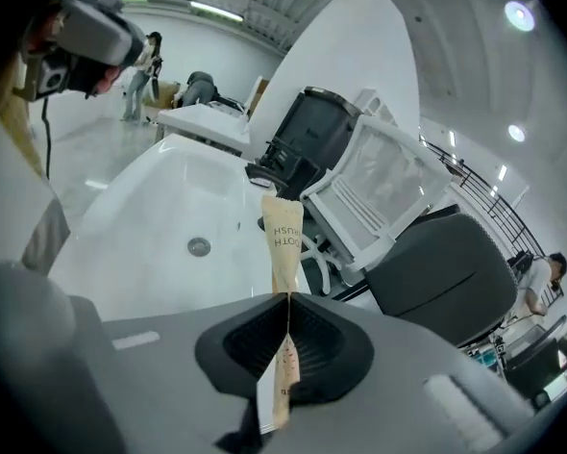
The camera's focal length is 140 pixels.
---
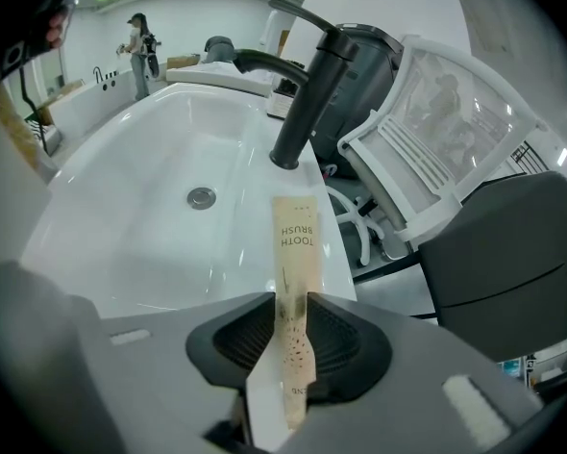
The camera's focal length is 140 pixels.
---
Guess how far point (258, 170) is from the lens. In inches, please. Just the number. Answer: 7
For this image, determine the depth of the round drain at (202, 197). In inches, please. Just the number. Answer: 11
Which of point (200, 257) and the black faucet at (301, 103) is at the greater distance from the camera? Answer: point (200, 257)
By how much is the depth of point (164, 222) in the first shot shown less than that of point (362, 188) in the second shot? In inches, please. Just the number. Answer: 31
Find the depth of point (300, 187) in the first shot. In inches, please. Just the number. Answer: 10
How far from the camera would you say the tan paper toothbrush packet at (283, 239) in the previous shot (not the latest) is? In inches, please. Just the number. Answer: 5
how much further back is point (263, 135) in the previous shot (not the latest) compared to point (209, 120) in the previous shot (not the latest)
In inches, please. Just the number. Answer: 20
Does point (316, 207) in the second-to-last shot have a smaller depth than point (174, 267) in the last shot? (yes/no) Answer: no
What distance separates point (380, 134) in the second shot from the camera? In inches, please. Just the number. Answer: 17
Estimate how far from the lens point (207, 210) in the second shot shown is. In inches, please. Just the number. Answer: 10
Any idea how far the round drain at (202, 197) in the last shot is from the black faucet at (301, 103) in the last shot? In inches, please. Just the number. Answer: 10
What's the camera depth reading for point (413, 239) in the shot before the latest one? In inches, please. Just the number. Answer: 14
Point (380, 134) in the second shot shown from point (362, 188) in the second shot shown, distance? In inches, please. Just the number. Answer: 30
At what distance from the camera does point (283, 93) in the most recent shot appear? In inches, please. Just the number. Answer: 10
